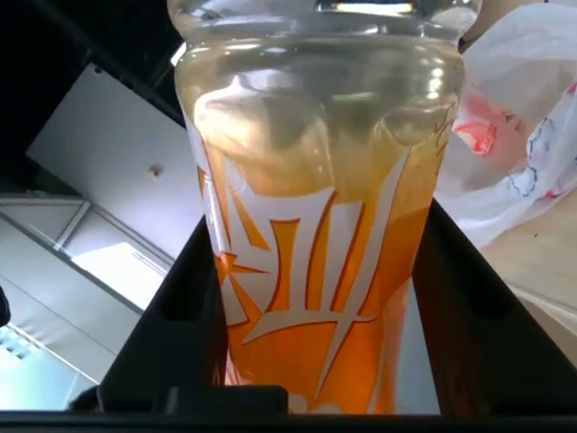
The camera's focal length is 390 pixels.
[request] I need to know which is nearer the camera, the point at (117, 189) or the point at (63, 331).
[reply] point at (63, 331)
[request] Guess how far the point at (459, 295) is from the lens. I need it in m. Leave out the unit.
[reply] 0.09
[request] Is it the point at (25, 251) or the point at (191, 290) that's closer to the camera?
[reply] point at (191, 290)
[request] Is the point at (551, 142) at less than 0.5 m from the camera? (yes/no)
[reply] yes
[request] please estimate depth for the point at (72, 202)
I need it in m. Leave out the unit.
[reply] 4.00
